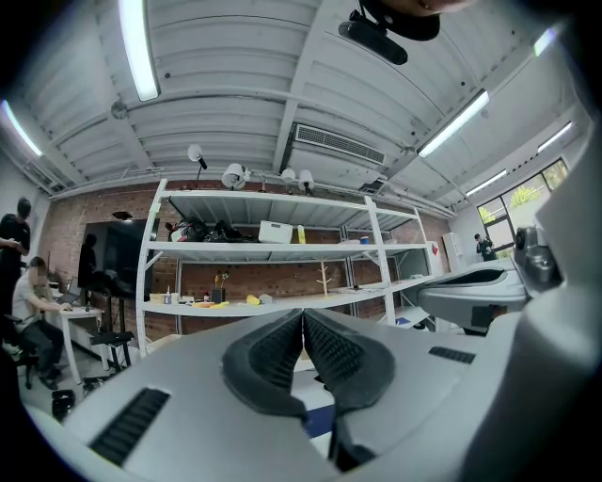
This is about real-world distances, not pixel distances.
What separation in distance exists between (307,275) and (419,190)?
323.0 cm

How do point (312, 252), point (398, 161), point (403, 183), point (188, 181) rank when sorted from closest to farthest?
point (312, 252) → point (188, 181) → point (398, 161) → point (403, 183)

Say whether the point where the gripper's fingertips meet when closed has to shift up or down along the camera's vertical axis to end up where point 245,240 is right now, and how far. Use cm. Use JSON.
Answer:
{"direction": "up", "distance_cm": 5.2}

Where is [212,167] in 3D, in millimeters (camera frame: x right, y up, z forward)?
(-1144, 942, 1528)

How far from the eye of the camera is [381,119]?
1251 mm

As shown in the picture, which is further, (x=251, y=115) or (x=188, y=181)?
(x=188, y=181)

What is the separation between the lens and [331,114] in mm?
1251

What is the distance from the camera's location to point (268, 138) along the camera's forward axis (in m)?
1.510

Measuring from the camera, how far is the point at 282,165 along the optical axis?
1778 mm

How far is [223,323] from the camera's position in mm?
1204

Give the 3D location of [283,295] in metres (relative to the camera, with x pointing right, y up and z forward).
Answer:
(-0.191, -0.594, 1.469)

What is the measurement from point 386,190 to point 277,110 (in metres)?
2.041

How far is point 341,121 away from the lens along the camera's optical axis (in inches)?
52.62

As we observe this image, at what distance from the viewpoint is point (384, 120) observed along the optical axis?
4.160 ft

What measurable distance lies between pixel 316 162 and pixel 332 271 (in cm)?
136.0

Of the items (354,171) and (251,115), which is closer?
(251,115)

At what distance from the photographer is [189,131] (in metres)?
1.166

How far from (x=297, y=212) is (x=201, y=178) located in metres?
1.410

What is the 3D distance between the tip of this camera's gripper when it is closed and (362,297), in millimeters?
1104

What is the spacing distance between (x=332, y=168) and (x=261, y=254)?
1376 mm

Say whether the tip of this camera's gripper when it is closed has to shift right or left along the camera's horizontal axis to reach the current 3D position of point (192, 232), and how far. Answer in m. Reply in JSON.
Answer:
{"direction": "left", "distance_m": 0.807}

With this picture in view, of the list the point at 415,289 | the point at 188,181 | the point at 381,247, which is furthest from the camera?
the point at 415,289

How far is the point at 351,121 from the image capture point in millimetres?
1330

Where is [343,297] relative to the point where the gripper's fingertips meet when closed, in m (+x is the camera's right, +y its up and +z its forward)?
(0.310, -0.372, 0.885)

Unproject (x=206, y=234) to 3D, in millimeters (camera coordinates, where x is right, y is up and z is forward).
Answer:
(-755, 43, 1008)

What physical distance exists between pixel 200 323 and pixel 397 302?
259.2 cm
